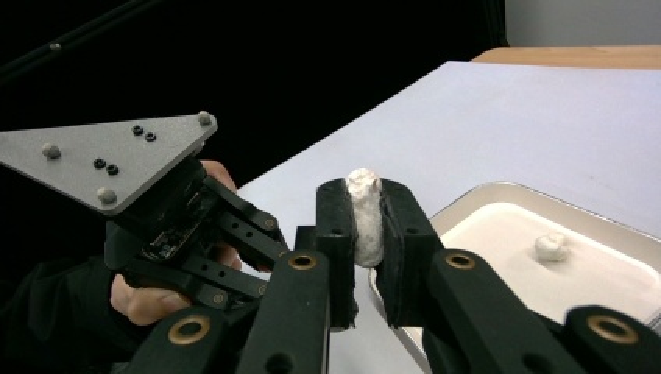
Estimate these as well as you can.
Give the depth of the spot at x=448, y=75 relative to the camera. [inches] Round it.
23 inches

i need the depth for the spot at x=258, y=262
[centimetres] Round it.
19 centimetres

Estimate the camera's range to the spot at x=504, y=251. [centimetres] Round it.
25 centimetres

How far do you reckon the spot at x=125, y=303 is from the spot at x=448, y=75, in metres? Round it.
0.56 metres

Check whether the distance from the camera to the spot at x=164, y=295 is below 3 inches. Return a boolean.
false

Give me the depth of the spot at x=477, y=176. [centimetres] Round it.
34 centimetres

